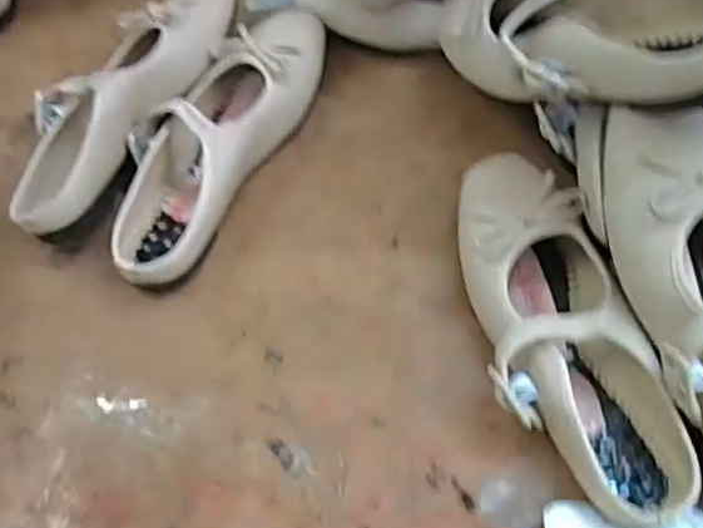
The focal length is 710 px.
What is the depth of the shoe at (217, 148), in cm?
51.9
